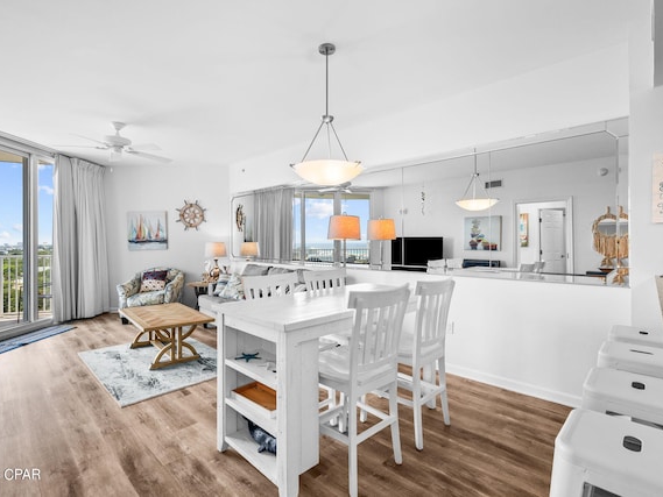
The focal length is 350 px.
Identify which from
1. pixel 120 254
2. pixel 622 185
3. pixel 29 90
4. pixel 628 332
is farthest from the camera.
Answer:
pixel 120 254

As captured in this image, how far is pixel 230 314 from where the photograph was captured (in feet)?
6.35

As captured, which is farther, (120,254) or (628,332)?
(120,254)

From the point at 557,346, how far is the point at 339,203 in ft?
8.92

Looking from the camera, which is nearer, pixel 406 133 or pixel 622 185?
pixel 622 185

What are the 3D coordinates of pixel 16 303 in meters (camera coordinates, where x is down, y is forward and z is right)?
(0.77, 4.89, -4.44)

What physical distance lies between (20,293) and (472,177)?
19.9 ft

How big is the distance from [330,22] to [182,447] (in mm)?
2783

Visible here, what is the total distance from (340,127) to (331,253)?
1.55 meters

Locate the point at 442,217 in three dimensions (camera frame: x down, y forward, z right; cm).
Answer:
(-30, 336, 106)

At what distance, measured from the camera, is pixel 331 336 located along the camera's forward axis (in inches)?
98.9

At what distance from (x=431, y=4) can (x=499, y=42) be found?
0.69 metres

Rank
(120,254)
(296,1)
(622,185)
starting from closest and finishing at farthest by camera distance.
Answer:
(296,1)
(622,185)
(120,254)

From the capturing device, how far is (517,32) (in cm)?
229

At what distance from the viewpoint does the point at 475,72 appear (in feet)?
9.23

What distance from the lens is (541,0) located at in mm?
2002

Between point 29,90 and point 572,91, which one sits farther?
point 29,90

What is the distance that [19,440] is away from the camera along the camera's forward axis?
7.16 feet

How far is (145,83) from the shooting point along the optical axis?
9.82ft

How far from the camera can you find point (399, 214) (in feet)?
12.2

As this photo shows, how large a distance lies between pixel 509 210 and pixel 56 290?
615cm

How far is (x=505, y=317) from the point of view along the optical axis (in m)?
2.93

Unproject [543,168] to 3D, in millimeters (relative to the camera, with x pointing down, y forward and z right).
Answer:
(-637, 2771, 1678)
